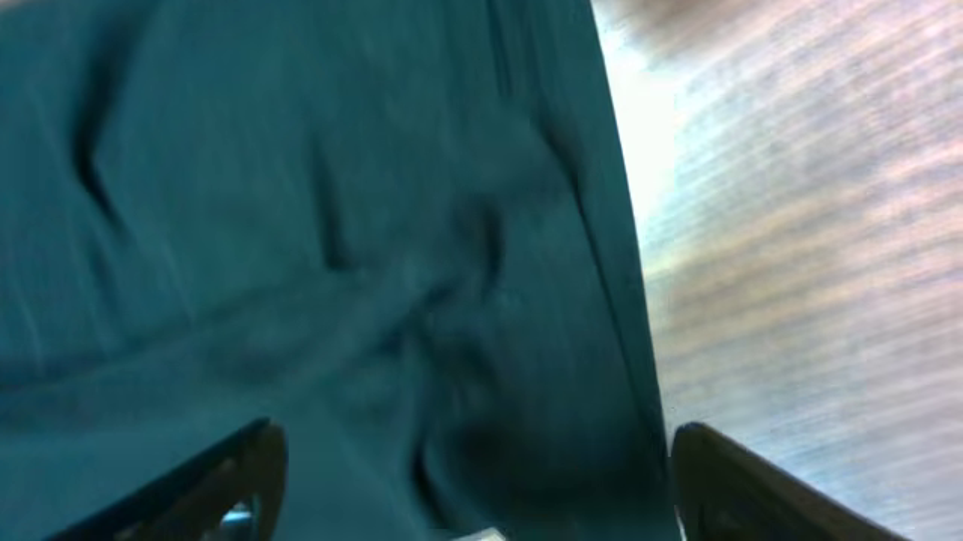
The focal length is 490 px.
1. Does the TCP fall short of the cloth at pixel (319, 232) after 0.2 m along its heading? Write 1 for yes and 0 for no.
0
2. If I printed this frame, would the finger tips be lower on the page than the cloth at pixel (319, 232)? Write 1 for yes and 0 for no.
1
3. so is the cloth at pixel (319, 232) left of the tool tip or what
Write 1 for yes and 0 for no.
1
